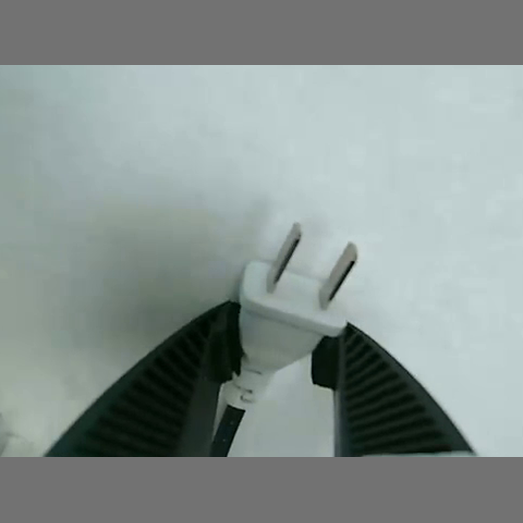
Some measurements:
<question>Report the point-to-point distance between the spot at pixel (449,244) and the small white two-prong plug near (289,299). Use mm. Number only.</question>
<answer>42</answer>
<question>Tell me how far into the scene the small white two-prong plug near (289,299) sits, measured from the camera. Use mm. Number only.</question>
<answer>116</answer>
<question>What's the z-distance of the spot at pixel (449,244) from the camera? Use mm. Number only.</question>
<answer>121</answer>
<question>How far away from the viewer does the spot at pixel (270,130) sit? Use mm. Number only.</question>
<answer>115</answer>
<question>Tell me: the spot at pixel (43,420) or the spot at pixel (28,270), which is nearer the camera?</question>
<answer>spot at pixel (28,270)</answer>
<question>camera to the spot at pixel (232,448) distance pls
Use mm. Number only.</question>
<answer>153</answer>
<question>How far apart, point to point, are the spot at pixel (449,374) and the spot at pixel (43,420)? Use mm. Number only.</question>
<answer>123</answer>
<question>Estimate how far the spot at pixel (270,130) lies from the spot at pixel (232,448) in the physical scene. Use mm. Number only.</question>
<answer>97</answer>
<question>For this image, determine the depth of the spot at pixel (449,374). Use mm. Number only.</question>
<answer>138</answer>
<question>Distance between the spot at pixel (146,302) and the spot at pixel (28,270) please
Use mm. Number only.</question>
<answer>33</answer>
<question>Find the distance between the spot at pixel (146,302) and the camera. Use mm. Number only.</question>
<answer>136</answer>
